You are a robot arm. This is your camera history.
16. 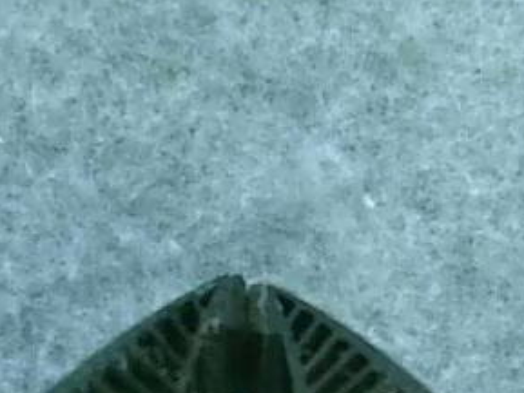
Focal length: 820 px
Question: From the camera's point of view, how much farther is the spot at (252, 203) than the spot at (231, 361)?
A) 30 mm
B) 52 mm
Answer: A)

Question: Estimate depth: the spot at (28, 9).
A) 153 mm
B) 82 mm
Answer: A)

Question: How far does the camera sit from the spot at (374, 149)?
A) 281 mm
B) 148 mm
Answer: B)

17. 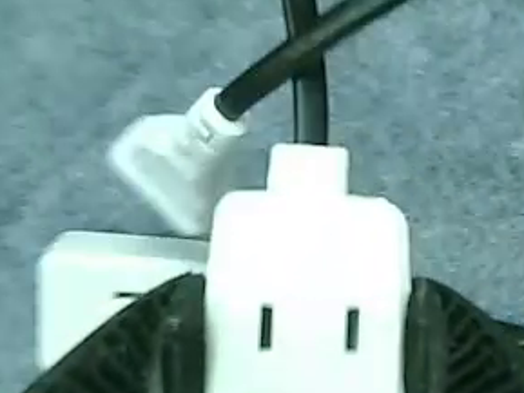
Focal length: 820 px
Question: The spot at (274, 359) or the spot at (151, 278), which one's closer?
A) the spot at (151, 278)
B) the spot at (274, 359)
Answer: B)

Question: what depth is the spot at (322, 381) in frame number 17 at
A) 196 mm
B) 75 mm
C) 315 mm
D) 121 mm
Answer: D)

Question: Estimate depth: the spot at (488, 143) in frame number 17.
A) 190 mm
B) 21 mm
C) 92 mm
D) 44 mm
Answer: A)

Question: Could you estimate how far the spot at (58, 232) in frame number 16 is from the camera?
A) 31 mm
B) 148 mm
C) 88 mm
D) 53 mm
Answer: B)

